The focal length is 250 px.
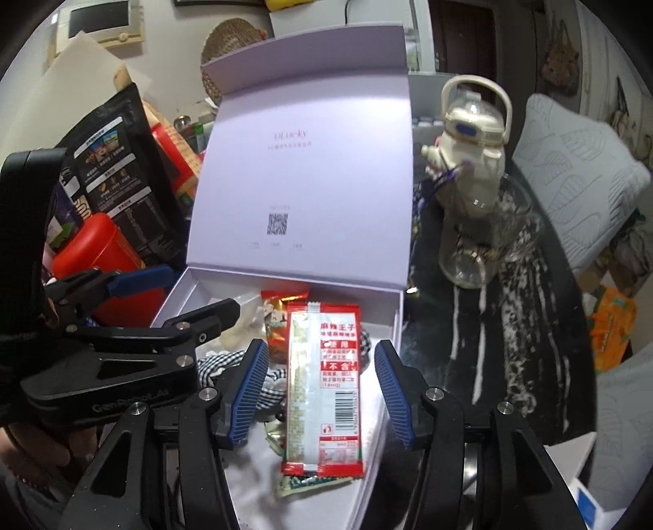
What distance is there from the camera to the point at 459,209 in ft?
0.608

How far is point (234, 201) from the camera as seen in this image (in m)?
0.227

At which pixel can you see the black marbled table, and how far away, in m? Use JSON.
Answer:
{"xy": [510, 346], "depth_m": 0.189}

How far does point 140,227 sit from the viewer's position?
0.845ft

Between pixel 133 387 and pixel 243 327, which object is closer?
pixel 133 387

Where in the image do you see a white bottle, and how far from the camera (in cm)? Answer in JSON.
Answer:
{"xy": [469, 142], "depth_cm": 22.3}

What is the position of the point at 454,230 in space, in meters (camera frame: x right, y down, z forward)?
(0.121, -0.043, 0.204)

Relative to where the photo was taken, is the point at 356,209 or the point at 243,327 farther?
the point at 243,327

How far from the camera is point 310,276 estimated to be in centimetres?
20.4

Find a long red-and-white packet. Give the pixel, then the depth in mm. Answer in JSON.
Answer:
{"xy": [323, 375], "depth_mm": 173}

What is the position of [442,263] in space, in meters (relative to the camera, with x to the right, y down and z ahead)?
(0.132, -0.016, 0.253)

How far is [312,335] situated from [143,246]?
10.18 inches

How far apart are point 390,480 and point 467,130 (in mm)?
348

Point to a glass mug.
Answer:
[489,252]

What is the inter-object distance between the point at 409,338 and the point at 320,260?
11.0 cm

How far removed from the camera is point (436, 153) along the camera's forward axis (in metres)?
0.265

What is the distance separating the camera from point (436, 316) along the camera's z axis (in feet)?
0.750

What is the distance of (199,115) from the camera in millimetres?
454

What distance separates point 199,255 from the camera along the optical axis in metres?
0.239

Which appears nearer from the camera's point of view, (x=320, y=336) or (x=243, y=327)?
(x=320, y=336)

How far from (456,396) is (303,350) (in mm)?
137
